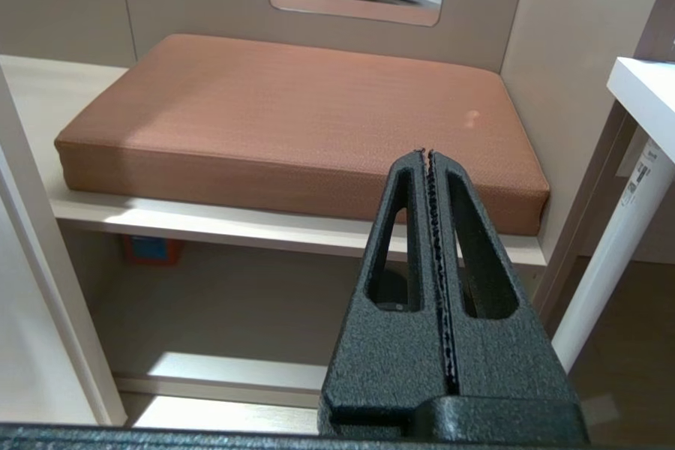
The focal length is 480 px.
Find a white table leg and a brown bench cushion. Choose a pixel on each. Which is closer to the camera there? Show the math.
White table leg: pixel (651, 178), depth ≈ 49.5 cm
Brown bench cushion: pixel (241, 124), depth ≈ 70.4 cm
Depths: 49.5 < 70.4
Closer: white table leg
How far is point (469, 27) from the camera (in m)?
0.977
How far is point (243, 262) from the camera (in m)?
1.069
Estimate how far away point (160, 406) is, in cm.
88.8
